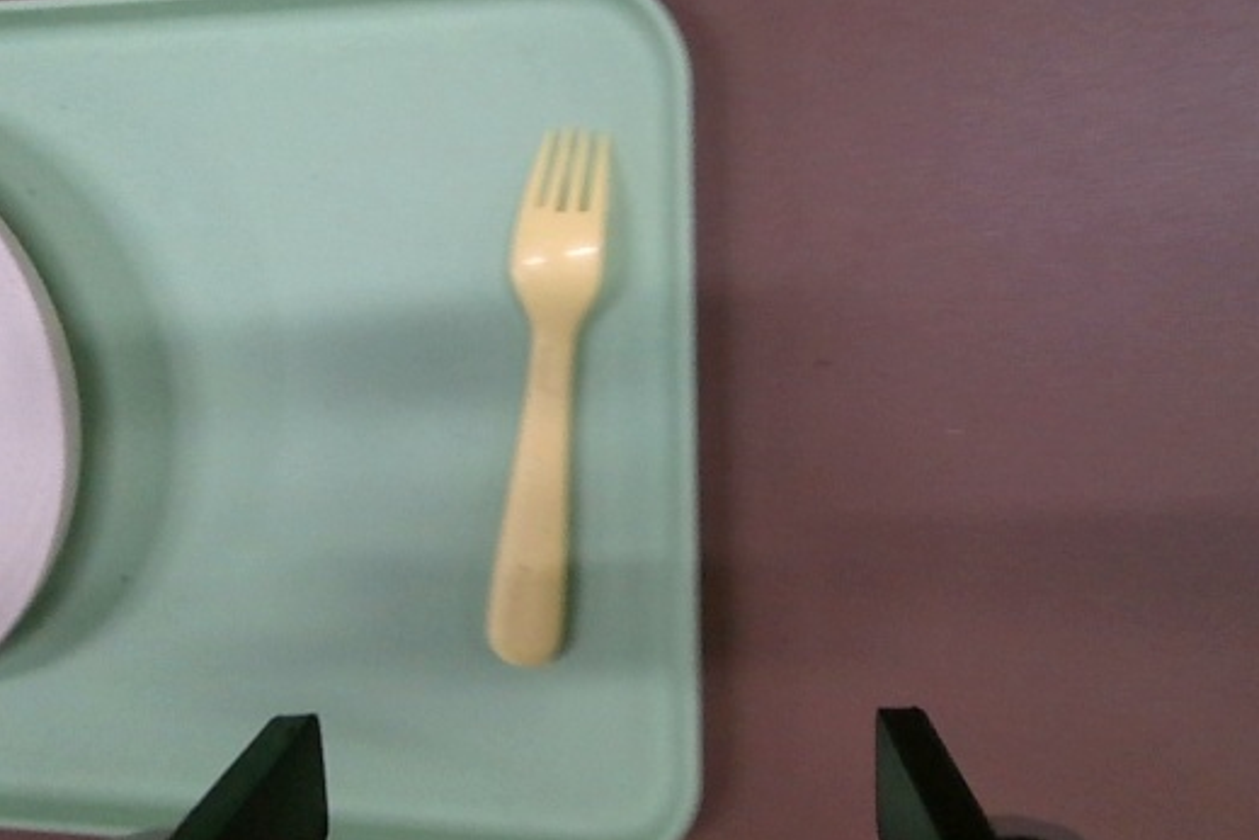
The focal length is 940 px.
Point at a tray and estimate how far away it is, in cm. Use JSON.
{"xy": [255, 185], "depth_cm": 28.0}
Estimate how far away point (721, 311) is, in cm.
26.8
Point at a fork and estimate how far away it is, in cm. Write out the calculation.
Position in the image: (564, 219)
Endpoints: (522, 663), (568, 131)
Size in pixels = √((568 − 522)² + (663 − 131)²) = 534 px
True size ≈ 15.7 cm
Depth = focal length × true size ÷ size in pixels = 940 × 15.7 ÷ 534 = 27.6 cm
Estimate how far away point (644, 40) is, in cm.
25.7
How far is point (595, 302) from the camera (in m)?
0.27
